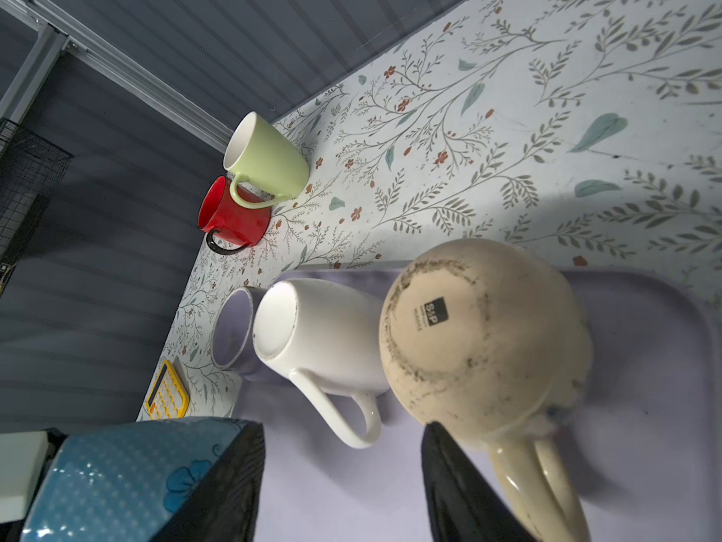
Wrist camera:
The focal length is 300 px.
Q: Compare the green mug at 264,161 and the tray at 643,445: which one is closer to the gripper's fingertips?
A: the tray
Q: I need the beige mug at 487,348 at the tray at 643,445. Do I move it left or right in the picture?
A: right
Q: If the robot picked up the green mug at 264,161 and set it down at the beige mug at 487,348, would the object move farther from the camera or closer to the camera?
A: closer
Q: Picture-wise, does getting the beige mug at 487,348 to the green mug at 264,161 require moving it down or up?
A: up
